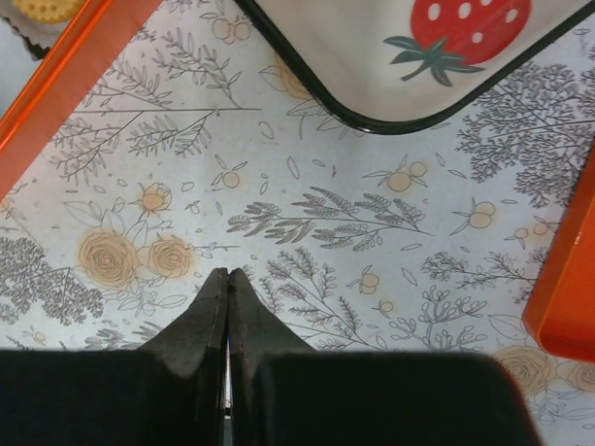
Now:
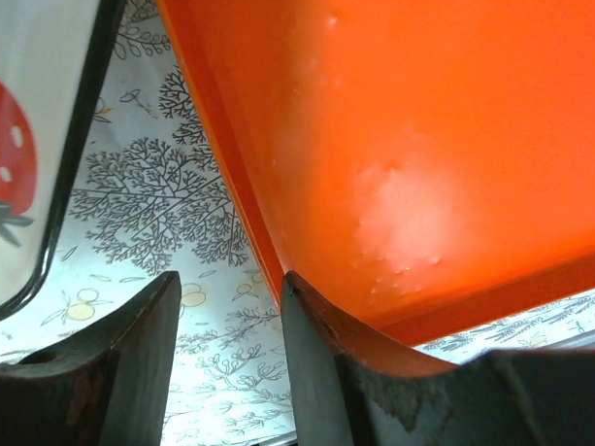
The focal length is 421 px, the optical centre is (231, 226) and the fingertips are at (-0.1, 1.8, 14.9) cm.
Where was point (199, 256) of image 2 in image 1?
[517, 182]
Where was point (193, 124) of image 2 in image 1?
out of view
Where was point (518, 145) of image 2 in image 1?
out of view
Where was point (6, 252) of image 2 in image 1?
[428, 88]
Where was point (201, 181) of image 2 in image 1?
[570, 118]
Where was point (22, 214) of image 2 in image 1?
[472, 65]
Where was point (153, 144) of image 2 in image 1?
[565, 73]
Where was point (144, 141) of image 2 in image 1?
[561, 67]
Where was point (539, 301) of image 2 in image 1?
out of view
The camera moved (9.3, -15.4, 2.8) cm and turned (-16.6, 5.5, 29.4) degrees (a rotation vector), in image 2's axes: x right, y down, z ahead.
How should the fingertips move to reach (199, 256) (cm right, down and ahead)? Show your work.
Match in image 1: (517, 182)
Lens distortion: small
Corrected for the turn = (517, 182) rotated by (16.6, -5.5, -29.4) degrees = (401, -77)
Shift in y = -77 - 256 = -333 px
Pixels from centre = -77 - 226 = -303 px
Depth = (focal length * move down - pixels from centre * move ahead) / shift = (421 * (-15.4) - (-303) * 2.8) / (-333) = (-6483.4 - (-848.4)) / (-333) = -5635 / (-333) = 16.9 cm
Right of the camera = (x - centre x) * depth / focal length = (199 - 231) * 16.9 / 421 = -1.3 cm
Down from the camera = (y - centre y) * depth / focal length = (256 - 226) * 16.9 / 421 = 1.2 cm
From the fingertips = (right, down, depth) - fingertips = (-1.3, 1.2, 16.9) - (-0.1, 1.8, 14.9) = (-1.2, -0.6, 2.0) cm
Between the fingers? no
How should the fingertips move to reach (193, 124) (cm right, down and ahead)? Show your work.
Match in image 1: out of view, so can't triangulate
Depth by eye ≈ 13.2 cm
Right of the camera = (x - centre x) * depth / focal length = (193 - 231) * 13.2 / 421 = -1.2 cm
Down from the camera = (y - centre y) * depth / focal length = (124 - 226) * 13.2 / 421 = -3.2 cm
From the fingertips = (right, down, depth) - fingertips = (-1.2, -3.2, 13.2) - (-0.1, 1.8, 14.9) = (-1.1, -5.0, -1.7) cm
Between the fingers? no
